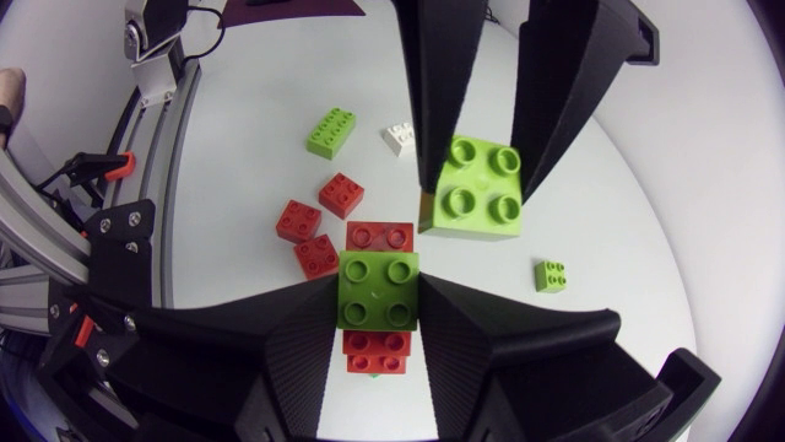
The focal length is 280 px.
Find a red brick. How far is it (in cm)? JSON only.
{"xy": [382, 233], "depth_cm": 12.8}
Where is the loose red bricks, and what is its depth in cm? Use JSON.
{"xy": [317, 257], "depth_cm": 22.1}
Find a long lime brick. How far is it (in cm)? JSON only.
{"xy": [333, 131], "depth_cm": 29.2}
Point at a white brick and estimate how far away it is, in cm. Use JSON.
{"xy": [399, 138], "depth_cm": 31.0}
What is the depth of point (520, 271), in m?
0.273
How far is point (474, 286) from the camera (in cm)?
25.4
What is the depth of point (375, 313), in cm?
10.5
